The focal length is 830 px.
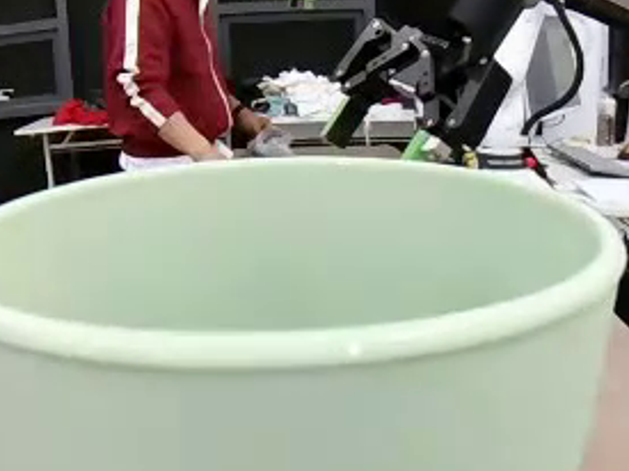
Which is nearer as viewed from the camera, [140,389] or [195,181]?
[140,389]

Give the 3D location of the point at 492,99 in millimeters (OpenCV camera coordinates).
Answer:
(119, -94, 547)

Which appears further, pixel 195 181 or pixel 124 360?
pixel 195 181

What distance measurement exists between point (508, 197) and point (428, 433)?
0.187 feet

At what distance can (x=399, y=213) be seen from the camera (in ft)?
0.424

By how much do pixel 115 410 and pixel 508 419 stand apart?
34 millimetres

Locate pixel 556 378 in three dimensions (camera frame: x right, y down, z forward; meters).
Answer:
(0.023, 0.013, 0.074)

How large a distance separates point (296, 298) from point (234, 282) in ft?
0.035

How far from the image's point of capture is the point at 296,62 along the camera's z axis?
4534 millimetres

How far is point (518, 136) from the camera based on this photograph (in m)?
1.913

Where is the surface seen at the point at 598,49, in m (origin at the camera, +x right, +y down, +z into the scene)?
(1.128, -0.773, 3.153)

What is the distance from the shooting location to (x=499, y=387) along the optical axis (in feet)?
0.227

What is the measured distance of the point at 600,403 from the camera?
2.190ft

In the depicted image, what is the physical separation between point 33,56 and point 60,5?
1.080 ft

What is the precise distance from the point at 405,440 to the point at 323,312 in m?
0.071

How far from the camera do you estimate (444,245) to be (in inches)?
4.96

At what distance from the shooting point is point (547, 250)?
0.109 meters

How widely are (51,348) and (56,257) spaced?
0.053 m

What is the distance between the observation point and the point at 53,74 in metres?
4.523

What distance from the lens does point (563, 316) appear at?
0.235 ft
